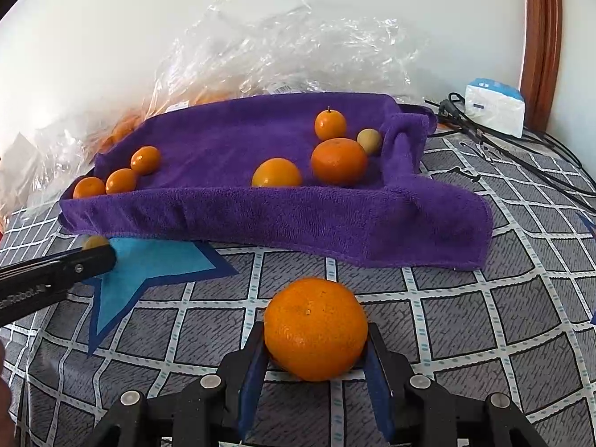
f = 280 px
Which of the pale yellow fruit near [370, 138] or the large orange near [315, 321] has the larger y coordinate if y increases downward in the image?
=> the large orange
Dragging the purple towel near [400, 219] to the right in the image: toward the centre or away from the centre?
=> away from the centre
A card covers exactly one half of the image, left or right. Which half must it be if the part of the purple towel near [400, 219] is hidden?
=> right
